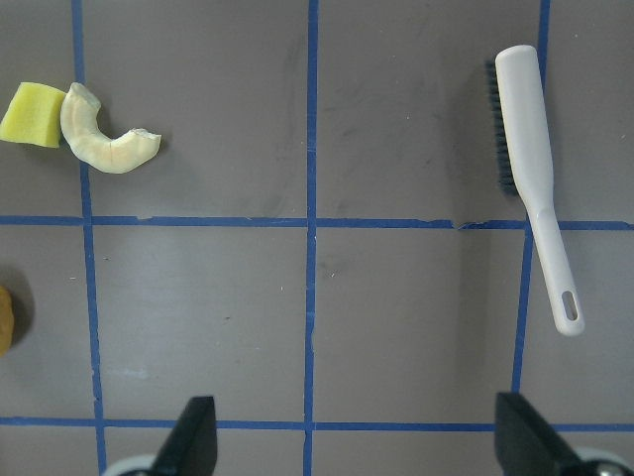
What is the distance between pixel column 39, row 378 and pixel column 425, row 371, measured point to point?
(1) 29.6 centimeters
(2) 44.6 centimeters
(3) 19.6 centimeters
2
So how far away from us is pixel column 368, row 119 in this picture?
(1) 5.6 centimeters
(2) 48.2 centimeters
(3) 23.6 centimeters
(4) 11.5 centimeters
2
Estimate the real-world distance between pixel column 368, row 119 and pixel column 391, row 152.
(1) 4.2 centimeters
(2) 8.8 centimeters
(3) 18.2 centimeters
1
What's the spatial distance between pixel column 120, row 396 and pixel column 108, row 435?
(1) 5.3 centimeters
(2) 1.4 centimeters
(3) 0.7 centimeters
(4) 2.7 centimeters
1
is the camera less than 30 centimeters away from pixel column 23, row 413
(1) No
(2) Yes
1
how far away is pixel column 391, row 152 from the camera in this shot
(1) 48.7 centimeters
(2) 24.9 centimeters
1
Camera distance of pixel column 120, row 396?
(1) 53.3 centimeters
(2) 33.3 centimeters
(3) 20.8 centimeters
1
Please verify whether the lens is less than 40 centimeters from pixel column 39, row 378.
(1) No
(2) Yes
1
